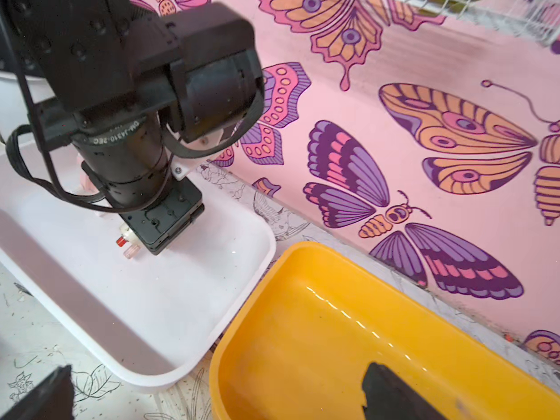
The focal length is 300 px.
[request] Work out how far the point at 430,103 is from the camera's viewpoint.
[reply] roughly 45 centimetres
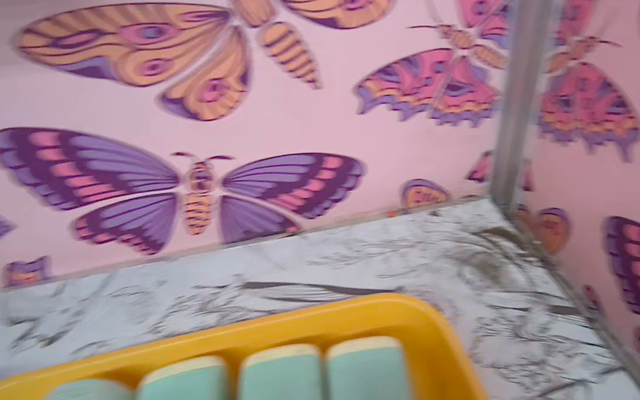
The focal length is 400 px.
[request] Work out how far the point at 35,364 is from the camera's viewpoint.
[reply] roughly 41 centimetres
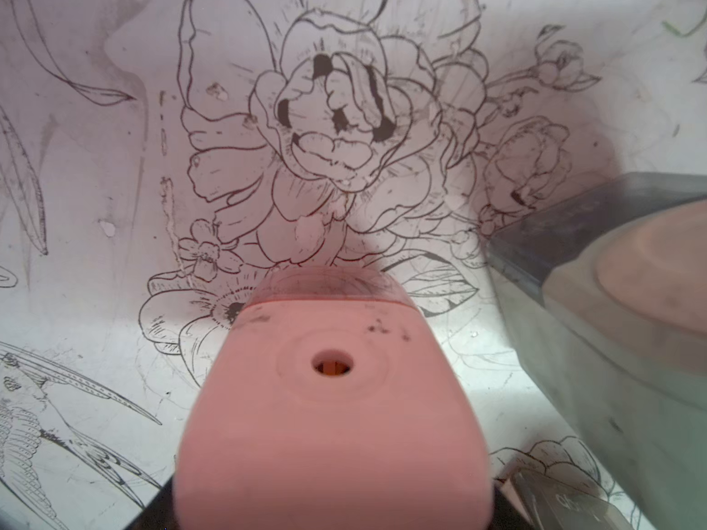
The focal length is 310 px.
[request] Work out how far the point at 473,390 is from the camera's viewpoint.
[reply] roughly 14 centimetres
